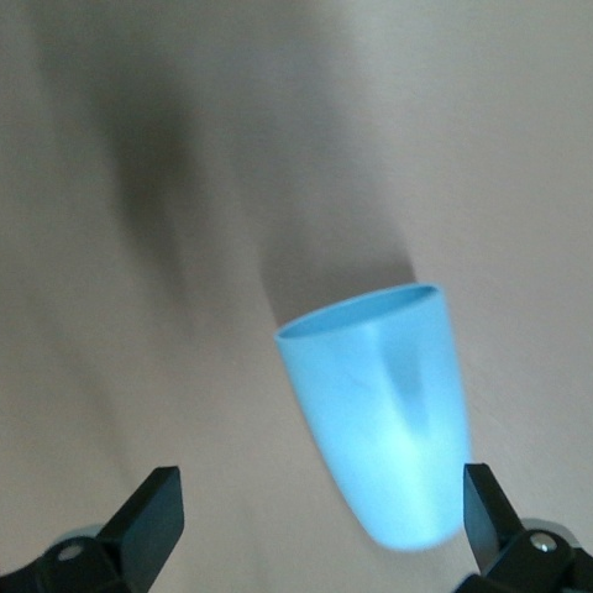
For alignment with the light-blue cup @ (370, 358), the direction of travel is right.
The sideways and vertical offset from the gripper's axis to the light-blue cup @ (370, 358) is 17 millimeters right and 30 millimeters up.
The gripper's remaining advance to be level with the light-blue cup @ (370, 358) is 39 millimeters.
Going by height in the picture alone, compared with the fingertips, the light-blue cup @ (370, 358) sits higher.
